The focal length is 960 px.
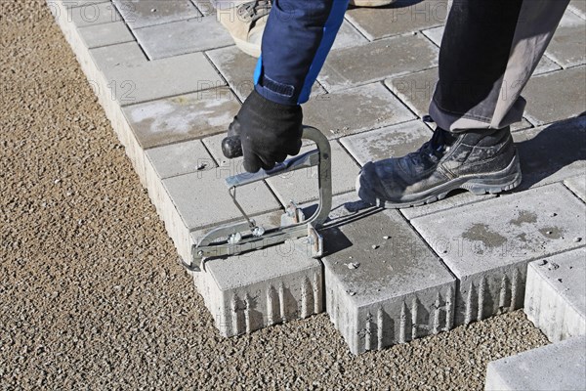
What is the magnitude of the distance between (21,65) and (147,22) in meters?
0.74

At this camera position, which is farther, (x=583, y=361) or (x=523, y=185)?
(x=523, y=185)

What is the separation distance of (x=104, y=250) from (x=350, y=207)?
100cm

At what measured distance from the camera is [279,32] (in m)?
2.78

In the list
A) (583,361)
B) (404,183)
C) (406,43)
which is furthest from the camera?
(406,43)

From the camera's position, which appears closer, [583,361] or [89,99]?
[583,361]

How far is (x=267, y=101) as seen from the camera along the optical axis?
114 inches

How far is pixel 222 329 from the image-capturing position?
3.34 metres

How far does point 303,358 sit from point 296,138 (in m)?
0.78

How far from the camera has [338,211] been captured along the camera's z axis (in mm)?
3572

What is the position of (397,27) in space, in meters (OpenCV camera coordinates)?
(0.55, -0.88, 5.02)

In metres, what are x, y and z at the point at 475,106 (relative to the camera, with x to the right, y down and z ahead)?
(0.65, -0.32, 3.40)

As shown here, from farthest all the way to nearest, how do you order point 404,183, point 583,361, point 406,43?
point 406,43
point 404,183
point 583,361

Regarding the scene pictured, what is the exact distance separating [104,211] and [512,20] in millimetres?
1855

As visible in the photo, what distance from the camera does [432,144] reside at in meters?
3.64

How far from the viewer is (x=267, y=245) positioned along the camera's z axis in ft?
11.1

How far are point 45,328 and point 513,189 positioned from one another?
1805mm

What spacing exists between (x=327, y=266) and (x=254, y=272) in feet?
0.83

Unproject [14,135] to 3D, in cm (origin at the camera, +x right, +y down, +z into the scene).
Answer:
(-134, -29, 461)

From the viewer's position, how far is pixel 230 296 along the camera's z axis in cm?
323

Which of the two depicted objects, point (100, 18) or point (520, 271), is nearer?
point (520, 271)

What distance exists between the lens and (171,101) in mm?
4410

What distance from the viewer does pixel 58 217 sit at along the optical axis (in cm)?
400
